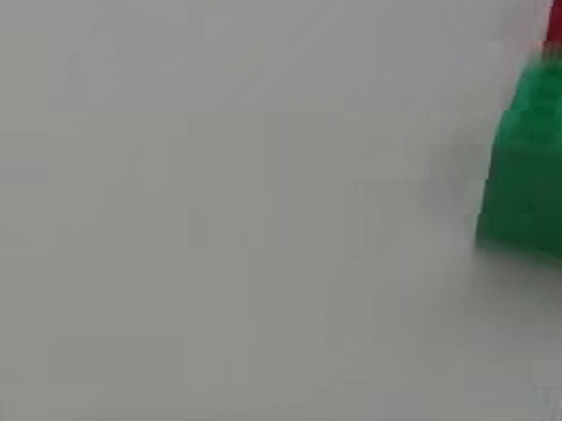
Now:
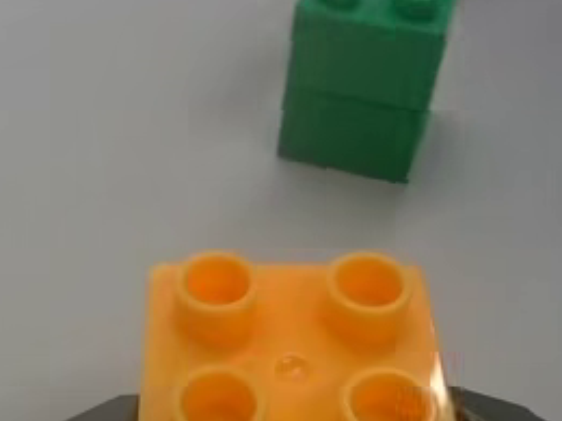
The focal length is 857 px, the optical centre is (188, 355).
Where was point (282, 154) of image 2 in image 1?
[478, 238]
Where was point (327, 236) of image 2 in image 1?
[514, 328]
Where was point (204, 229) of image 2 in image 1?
[402, 316]
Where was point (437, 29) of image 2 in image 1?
out of view
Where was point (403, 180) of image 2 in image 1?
out of view
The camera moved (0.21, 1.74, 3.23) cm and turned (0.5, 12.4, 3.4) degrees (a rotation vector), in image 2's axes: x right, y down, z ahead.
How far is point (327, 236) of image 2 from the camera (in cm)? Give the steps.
In image 1: (514, 328)
Lens distortion: small
Corrected for the turn = (514, 328) rotated by (-0.5, -12.4, -3.4) degrees = (313, 324)
Shift in y = 324 - 236 = 88 px
Pixels from centre = 324 - 355 = -31 px
Depth = (focal length * move down - pixels from centre * move ahead) / shift = (857 * 1.74 - (-31) * 3.23) / 88 = (1491.18 - (-100.13)) / 88 = 1591.31 / 88 = 18.1 cm
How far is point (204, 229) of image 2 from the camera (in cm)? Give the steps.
In image 1: (402, 316)
Lens distortion: small
Corrected for the turn = (402, 316) rotated by (-0.5, -12.4, -3.4) degrees = (210, 318)
Shift in y = 318 - 229 = 89 px
Pixels from centre = 318 - 355 = -37 px
Depth = (focal length * move down - pixels from centre * move ahead) / shift = (857 * 1.74 - (-37) * 3.23) / 89 = (1491.18 - (-119.51)) / 89 = 1610.69 / 89 = 18.1 cm
